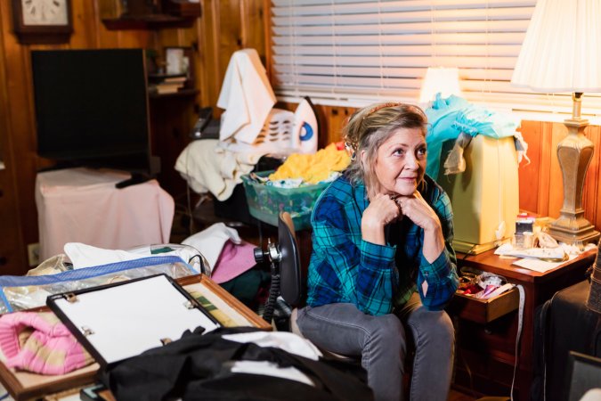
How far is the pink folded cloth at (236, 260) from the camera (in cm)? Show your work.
Edges: (215, 264), (256, 264)
Physical span ≈ 15.4 cm
Span in pixels = 256 - 215 = 41 px
Focal length ≈ 730 px
Depth = focal length · physical span / span in pixels = 730 · 15.4 / 41 = 274.2 cm
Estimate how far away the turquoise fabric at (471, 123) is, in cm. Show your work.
Edges: (427, 145), (527, 145)
Physical span ≈ 33.9 cm
Span in pixels = 527 - 427 = 100 px
Depth = focal length · physical span / span in pixels = 730 · 33.9 / 100 = 247.5 cm
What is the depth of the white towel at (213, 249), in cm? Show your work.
Edges: (204, 258), (236, 229)
Physical span ≈ 16.2 cm
Span in pixels = √((236 - 204)² + (258 - 229)²) = 43 px
Depth = focal length · physical span / span in pixels = 730 · 16.2 / 43 = 275.0 cm
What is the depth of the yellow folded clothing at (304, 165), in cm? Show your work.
Edges: (268, 178), (350, 156)
Physical span ≈ 33.5 cm
Span in pixels = √((350 - 268)² + (178 - 156)²) = 85 px
Depth = focal length · physical span / span in pixels = 730 · 33.5 / 85 = 287.7 cm
